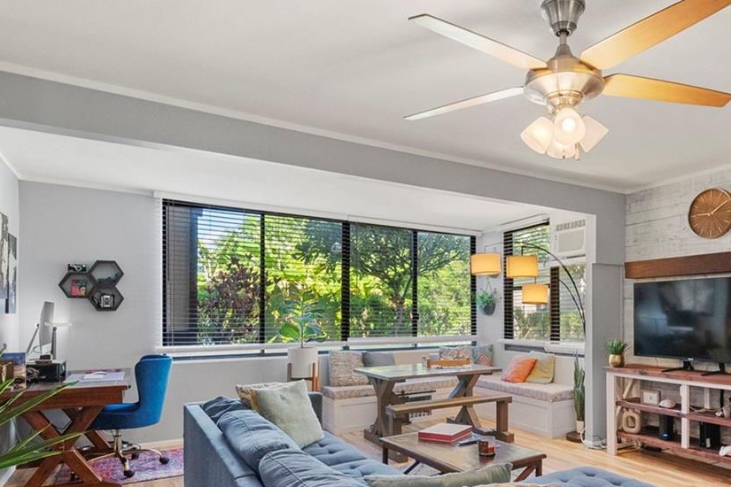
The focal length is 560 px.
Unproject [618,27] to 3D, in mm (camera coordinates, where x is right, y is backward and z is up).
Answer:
(1079, -2313, 909)

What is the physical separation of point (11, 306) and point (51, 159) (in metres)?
1.25

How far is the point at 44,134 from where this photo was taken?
436cm

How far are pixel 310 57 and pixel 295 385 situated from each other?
199cm

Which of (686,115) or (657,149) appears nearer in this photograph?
(686,115)

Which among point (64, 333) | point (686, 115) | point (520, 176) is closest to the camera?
point (686, 115)

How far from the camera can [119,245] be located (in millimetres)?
6140

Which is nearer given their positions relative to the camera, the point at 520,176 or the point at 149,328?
the point at 520,176

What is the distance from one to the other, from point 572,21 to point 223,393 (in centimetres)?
519

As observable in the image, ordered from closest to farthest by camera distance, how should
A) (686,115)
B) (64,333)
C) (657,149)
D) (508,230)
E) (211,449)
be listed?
(211,449) < (686,115) < (657,149) < (64,333) < (508,230)

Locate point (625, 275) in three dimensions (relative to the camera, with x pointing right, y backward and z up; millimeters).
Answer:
(2539, -5041, -301)

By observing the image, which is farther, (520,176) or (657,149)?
(520,176)

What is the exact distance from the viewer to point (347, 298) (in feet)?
23.4

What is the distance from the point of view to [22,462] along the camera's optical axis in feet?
8.37

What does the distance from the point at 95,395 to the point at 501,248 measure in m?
4.82

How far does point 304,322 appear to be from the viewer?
6782 mm

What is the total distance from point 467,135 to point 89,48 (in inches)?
80.9

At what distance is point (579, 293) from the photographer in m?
5.80

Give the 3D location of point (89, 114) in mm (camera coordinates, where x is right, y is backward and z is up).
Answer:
(-1362, -3493, 628)

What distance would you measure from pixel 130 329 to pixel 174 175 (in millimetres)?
1652

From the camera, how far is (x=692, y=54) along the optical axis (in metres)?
2.46

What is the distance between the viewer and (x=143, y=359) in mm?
4856

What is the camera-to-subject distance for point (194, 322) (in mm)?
6392
